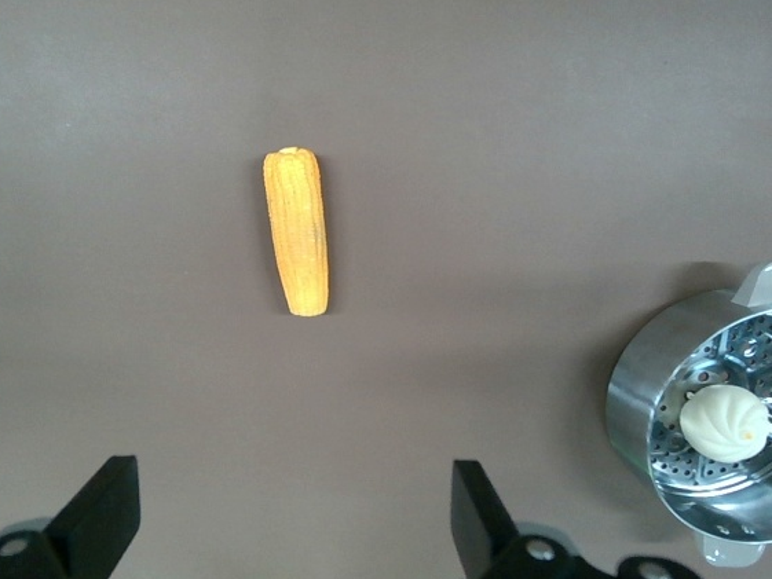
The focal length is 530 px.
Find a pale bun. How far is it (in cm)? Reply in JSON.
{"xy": [723, 422], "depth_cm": 52.1}
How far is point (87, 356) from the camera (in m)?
0.54
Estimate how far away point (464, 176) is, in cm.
50.7
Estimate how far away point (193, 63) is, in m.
0.48
